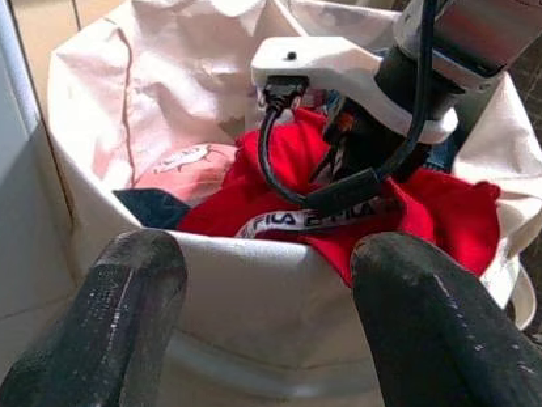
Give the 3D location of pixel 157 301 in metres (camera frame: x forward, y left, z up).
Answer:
(0.081, 0.018, -0.015)

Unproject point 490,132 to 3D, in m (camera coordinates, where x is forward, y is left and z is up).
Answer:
(0.397, -0.156, 0.050)

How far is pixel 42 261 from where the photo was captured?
16.21 inches

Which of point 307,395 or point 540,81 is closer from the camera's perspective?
point 307,395

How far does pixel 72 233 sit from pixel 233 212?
147 mm

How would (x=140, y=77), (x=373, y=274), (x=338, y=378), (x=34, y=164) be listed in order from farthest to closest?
(x=140, y=77) > (x=34, y=164) > (x=338, y=378) > (x=373, y=274)

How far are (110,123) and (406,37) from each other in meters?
0.307

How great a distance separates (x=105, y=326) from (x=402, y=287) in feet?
0.146

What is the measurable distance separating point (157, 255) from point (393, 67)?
232mm

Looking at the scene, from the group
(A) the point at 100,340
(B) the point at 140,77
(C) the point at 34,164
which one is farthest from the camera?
(B) the point at 140,77

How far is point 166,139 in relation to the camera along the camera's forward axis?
0.590 metres

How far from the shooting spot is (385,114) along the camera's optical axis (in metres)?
0.293

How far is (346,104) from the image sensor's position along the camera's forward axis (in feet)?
1.007

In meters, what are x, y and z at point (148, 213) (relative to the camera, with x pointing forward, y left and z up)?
(0.368, 0.087, -0.008)

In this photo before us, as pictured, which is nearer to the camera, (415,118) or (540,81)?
(415,118)

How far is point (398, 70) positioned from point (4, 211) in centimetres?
28.2

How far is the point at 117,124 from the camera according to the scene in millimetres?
505

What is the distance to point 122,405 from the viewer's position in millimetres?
60

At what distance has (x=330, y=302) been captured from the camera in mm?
268

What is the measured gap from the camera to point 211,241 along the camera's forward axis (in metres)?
0.261

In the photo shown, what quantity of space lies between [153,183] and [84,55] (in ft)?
0.474

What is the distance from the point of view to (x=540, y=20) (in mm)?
240

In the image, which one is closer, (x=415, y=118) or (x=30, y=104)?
(x=415, y=118)
